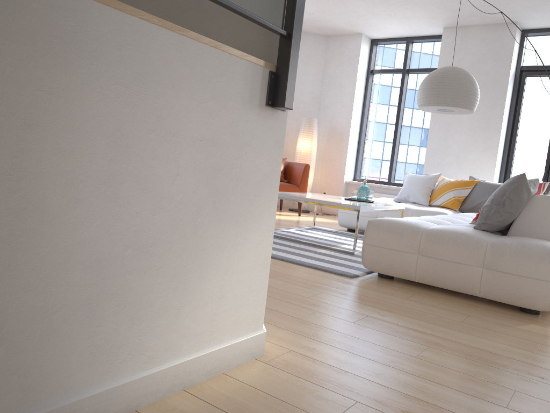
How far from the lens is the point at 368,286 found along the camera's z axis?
3.11 m

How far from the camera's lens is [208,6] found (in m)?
1.65

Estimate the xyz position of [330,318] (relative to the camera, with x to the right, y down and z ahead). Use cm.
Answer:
(28, 55, 236)

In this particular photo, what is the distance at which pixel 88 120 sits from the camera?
3.59 ft

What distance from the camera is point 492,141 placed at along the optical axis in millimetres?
6618

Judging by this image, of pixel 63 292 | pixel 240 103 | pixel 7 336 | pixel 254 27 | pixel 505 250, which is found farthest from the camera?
pixel 505 250

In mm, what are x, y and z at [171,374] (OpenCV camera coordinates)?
(-307, 498, 1415)

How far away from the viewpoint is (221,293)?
1.57 meters

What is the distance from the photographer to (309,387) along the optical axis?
1.58 m

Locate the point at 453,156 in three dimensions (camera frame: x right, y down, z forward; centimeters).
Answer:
(260, -72, 692)

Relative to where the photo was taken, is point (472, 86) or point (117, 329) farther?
point (472, 86)

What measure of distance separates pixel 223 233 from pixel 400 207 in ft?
12.3

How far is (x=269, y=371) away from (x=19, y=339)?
0.88 meters

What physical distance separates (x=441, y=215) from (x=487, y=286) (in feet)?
5.24

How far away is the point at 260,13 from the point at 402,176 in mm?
6723

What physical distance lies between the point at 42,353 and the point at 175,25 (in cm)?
87

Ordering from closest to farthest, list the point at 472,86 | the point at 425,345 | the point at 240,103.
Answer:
the point at 240,103
the point at 425,345
the point at 472,86

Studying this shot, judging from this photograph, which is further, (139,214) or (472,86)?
(472,86)

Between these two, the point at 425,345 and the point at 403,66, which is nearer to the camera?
the point at 425,345

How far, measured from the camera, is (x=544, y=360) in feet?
6.91

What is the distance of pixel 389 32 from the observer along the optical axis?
7.54 meters

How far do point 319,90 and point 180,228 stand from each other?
23.6 feet

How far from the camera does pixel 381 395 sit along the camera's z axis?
1.58 metres
